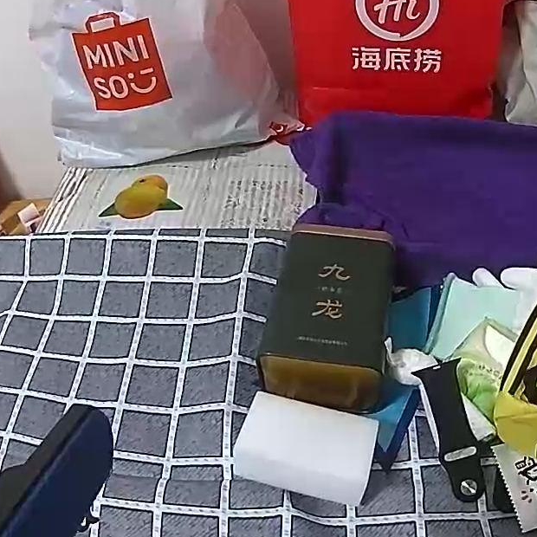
Operator: Which vertical edge of the frame is the closest one to the purple towel at (x=463, y=193), right or left?
Robot: right
Operator: Which side of the photo is the purple towel at (x=463, y=193) not on, left or right?
Robot: left
